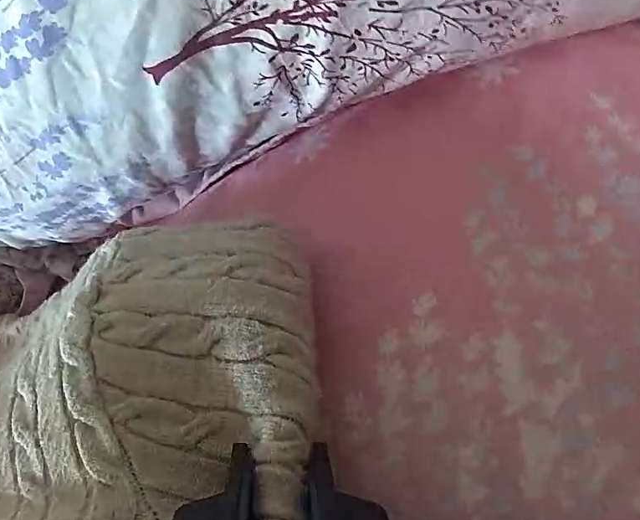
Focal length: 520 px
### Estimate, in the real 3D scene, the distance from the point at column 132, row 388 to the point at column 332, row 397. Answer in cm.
It's about 5.5 cm.

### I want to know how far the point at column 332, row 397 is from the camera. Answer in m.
I'd say 0.140 m.

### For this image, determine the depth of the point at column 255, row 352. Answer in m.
It's 0.126 m away.

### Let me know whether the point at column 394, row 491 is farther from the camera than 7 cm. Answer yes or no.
Yes.

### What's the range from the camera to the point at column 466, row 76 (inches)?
That's 7.1 in.

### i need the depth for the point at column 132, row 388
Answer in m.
The point at column 132, row 388 sits about 0.122 m away.

